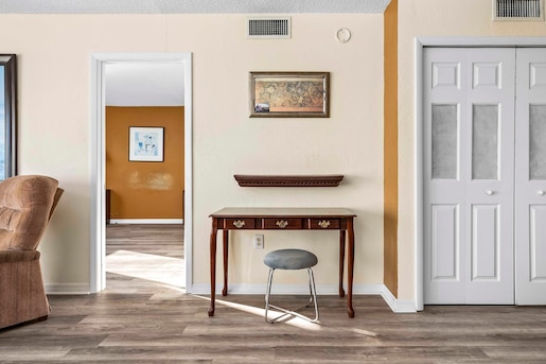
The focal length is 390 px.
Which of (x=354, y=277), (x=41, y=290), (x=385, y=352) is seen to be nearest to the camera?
(x=385, y=352)

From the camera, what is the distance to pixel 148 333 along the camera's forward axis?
2.68m

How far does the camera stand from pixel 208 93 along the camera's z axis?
3472 millimetres

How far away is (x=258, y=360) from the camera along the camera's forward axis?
7.40ft

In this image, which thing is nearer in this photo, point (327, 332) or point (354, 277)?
point (327, 332)

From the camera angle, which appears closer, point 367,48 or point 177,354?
point 177,354

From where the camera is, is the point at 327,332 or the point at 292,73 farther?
the point at 292,73

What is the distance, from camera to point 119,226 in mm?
7939

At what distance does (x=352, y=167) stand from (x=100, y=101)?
7.67 ft

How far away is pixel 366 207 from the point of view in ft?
11.2

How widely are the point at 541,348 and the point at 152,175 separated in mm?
7450

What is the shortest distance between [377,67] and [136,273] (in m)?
3.18

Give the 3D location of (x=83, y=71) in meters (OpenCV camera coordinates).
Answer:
(-1.67, -0.98, 3.54)

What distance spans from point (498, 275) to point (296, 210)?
1660mm

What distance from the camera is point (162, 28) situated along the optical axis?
3486 mm

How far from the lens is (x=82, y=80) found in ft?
11.6

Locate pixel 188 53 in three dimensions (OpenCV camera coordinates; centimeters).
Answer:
(-74, -113, 346)

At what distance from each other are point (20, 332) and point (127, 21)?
2.55 metres

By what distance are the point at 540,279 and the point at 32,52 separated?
183 inches

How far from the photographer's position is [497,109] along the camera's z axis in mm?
2947

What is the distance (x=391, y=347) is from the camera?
2.37 m

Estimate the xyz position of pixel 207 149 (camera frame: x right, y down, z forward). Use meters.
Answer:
(-0.57, -0.29, 3.49)

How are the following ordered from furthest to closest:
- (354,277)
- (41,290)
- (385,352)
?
(354,277) → (41,290) → (385,352)
